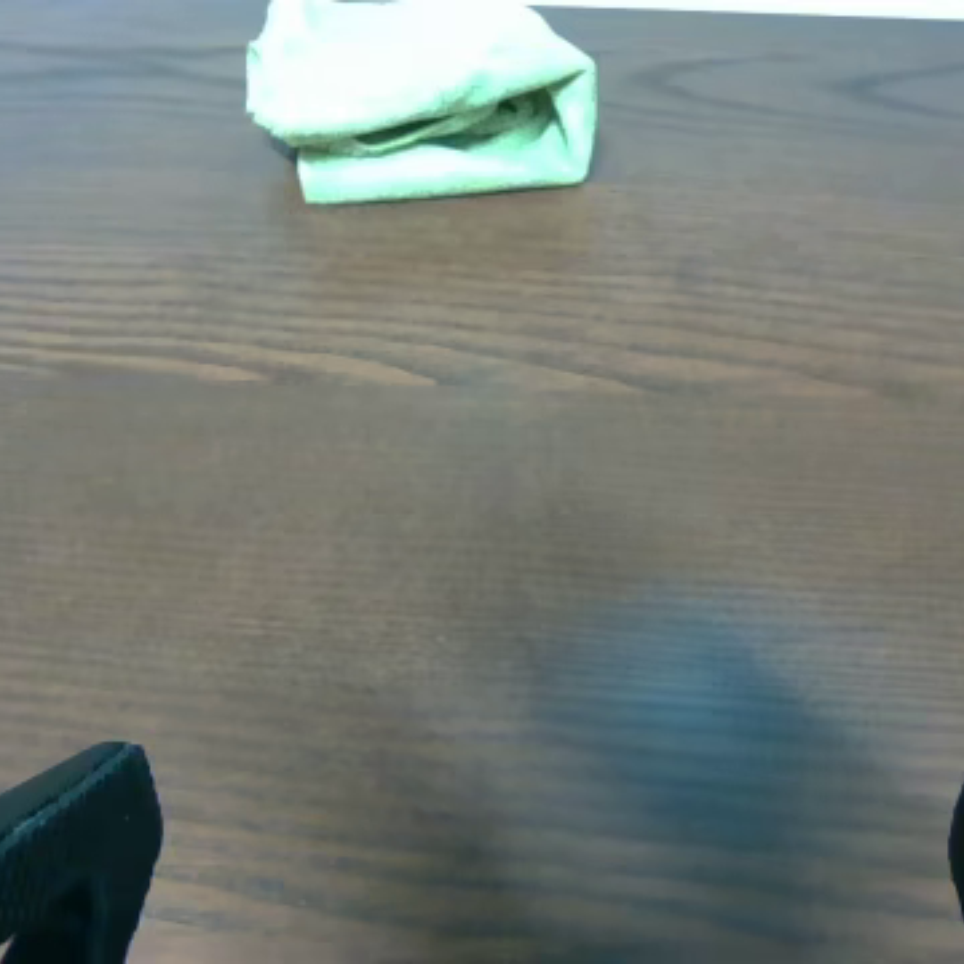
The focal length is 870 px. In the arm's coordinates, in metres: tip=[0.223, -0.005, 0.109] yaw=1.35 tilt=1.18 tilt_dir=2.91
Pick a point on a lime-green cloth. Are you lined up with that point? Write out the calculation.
Lime-green cloth: at (424, 95)
Spot straight below the gripper: below the image
Error right in the image: about -0.049 m
Error up in the image: about 0.319 m
Image right, in the arm's axes = (cos(yaw), sin(yaw)) = (cos(1.35), sin(1.35)) = (0.219, 0.976)
Image up, in the arm's axes = (-sin(yaw), cos(yaw)) = (-0.976, 0.219)
Move = error right * image right + error up * image up = -0.049 * (0.219, 0.976) + 0.319 * (-0.976, 0.219) = (-0.322, 0.022) m
New position = tip + move = (0.223, -0.005) + (-0.322, 0.022) = (-0.099, 0.017) m
Length of the move = sqrt((-0.322)^2 + 0.022^2) = 0.323 m
Lined up (within 0.02 m)? 0.323 >= 0.02, so no
